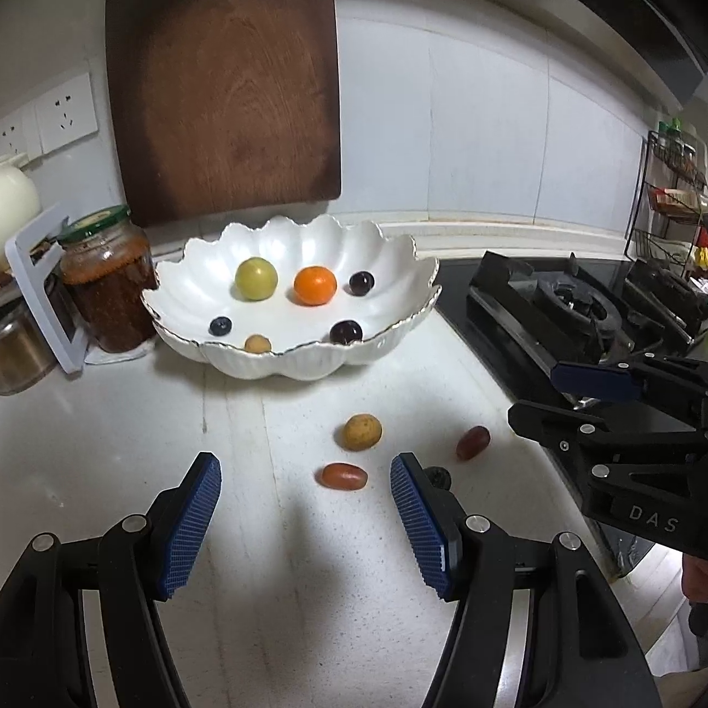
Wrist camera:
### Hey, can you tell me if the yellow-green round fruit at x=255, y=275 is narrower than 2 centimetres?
no

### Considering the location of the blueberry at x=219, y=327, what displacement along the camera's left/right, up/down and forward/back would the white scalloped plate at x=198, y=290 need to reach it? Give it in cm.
right by 3.8, down by 4.9, back by 4.1

